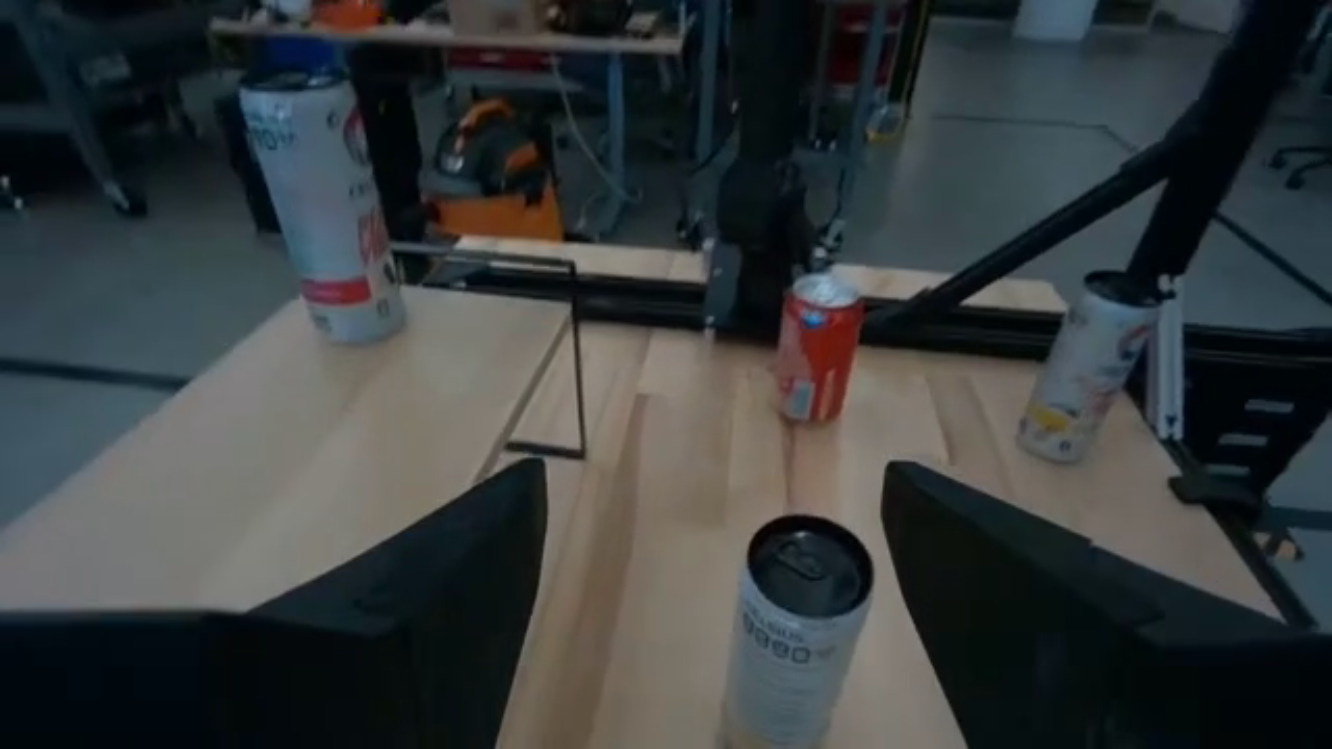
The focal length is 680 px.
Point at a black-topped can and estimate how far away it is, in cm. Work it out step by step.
Pixel: (806, 579)
Opposite edges: (736, 627), (853, 643)
Apparent span = √((853 − 736)² + (643 − 627)²) = 118 px
Real span ≈ 5.1 cm
Depth = focal length × real span ÷ apparent span = 680 × 5.1 ÷ 118 = 29.4 cm
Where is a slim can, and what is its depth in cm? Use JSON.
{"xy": [298, 105], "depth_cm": 33.8}
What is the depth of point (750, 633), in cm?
29.4
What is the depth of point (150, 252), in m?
2.729
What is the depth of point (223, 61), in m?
3.528
